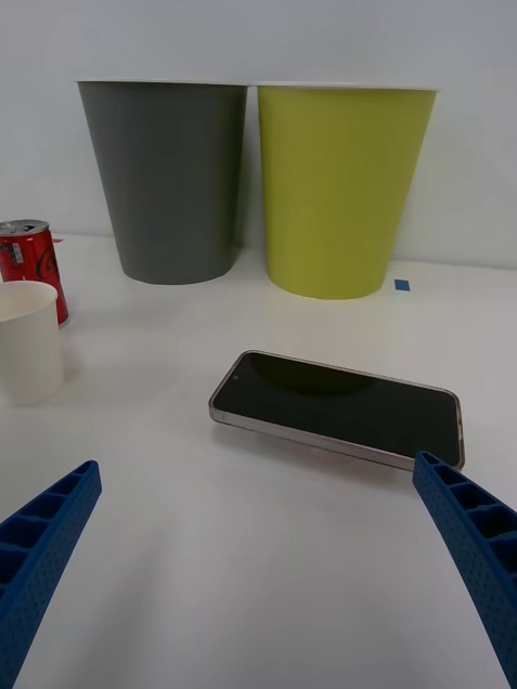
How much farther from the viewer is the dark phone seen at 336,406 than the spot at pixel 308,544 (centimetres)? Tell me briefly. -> That's about 4.8 centimetres.
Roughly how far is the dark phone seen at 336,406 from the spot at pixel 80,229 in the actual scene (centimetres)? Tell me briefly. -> The distance is about 62.1 centimetres.
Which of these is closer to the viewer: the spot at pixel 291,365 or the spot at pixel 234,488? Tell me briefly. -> The spot at pixel 234,488, it seems.
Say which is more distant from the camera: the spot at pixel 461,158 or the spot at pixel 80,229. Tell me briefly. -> I'd go with the spot at pixel 80,229.
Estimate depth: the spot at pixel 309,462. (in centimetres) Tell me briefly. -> Looks like 29.3 centimetres.
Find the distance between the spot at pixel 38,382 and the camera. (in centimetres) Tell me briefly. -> Around 32.8 centimetres.
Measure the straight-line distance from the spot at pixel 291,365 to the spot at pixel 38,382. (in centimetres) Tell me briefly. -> Around 19.7 centimetres, point to point.
